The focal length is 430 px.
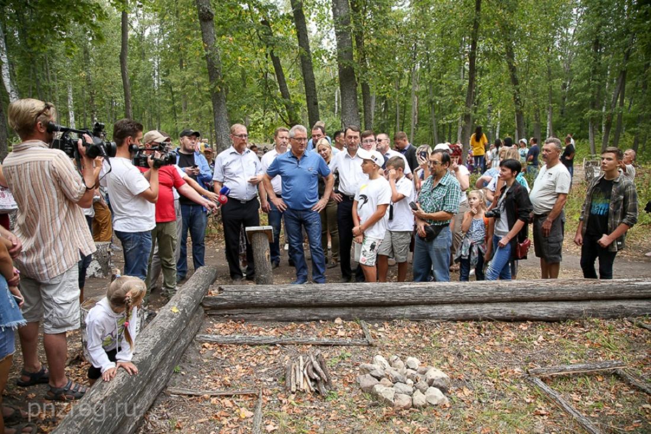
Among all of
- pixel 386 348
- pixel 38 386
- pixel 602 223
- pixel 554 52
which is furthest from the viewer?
pixel 554 52

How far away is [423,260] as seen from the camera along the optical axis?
17.4ft

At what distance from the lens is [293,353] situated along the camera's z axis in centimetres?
405

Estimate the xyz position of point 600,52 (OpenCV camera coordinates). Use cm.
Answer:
(1511, -901, 2344)

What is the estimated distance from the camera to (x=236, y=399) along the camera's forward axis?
334cm

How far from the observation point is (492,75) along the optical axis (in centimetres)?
1844

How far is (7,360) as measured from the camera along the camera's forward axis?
2627 millimetres

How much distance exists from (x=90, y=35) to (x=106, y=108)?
33058 millimetres

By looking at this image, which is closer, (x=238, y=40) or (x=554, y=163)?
(x=554, y=163)

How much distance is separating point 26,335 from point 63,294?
0.49 metres

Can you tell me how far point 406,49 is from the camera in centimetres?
1174

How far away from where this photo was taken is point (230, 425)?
119 inches

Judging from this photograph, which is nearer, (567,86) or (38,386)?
(38,386)

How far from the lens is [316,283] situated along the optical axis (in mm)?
5441

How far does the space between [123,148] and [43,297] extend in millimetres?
1673

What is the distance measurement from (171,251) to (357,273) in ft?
8.45

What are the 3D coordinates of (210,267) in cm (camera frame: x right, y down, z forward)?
(-140, 62, 518)

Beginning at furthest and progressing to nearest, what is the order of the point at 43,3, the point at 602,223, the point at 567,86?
the point at 567,86 → the point at 43,3 → the point at 602,223

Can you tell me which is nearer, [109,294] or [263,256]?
[109,294]

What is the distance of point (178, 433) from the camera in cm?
292

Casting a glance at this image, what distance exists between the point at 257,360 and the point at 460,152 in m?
4.62

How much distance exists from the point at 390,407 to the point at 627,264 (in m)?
6.69

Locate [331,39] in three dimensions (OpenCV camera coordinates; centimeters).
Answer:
(23, -739, 1775)
